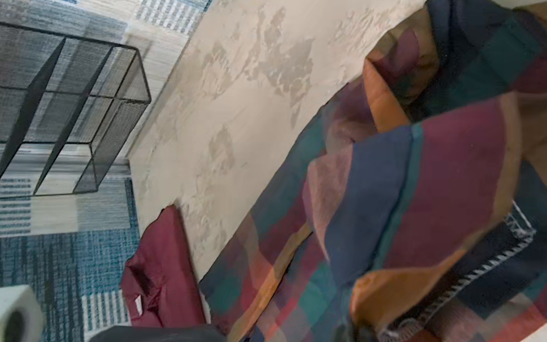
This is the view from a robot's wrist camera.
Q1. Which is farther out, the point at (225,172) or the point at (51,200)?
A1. point at (51,200)

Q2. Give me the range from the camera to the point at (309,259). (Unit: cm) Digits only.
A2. 45.3

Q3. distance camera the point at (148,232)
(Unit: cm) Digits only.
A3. 82.6

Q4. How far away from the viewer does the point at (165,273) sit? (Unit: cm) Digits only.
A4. 76.5

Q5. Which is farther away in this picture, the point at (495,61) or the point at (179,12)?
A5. point at (179,12)

